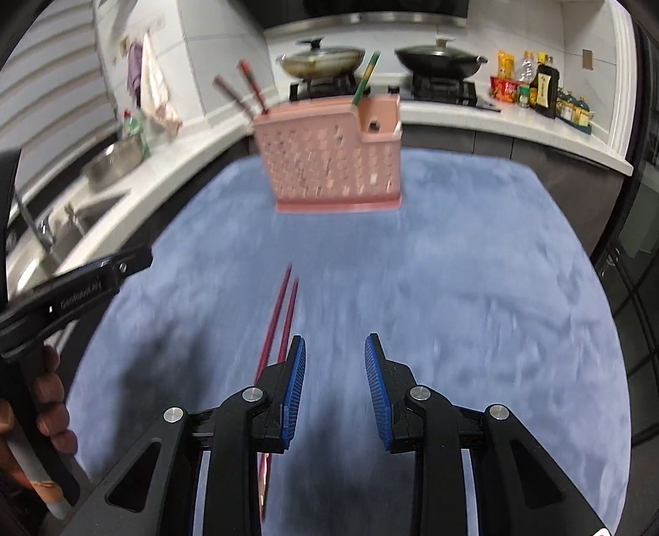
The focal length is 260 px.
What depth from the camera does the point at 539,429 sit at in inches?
5.27

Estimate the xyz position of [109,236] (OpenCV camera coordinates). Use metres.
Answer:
(-0.396, -0.061, 0.354)

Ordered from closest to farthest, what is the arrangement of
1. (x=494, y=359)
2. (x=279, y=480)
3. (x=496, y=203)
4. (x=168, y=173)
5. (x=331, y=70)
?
(x=279, y=480), (x=494, y=359), (x=496, y=203), (x=168, y=173), (x=331, y=70)

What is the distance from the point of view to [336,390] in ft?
0.656

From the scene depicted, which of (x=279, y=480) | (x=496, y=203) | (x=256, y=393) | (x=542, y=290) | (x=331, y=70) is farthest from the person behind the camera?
(x=331, y=70)

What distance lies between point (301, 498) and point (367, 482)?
5.1cm

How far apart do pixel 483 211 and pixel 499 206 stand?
1.40 inches

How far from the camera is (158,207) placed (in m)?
0.473

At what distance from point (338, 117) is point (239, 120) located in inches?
26.31

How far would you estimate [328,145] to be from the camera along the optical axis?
0.982 ft

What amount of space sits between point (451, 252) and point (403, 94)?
728mm

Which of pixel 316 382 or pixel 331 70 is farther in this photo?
pixel 331 70

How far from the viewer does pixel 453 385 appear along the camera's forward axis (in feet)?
0.601

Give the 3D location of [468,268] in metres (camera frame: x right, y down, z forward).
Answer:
(0.152, 0.000, 0.263)

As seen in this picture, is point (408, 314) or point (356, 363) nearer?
point (356, 363)

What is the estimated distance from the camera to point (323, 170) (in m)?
0.328

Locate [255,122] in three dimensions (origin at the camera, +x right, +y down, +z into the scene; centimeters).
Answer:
(-9.4, -18.4, 29.0)

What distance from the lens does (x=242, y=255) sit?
1.099 ft

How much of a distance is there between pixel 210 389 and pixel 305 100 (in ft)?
2.933

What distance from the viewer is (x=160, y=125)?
2.425 ft

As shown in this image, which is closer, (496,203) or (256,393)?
(256,393)

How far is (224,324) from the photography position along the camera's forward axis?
262 mm

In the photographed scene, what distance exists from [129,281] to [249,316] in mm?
263
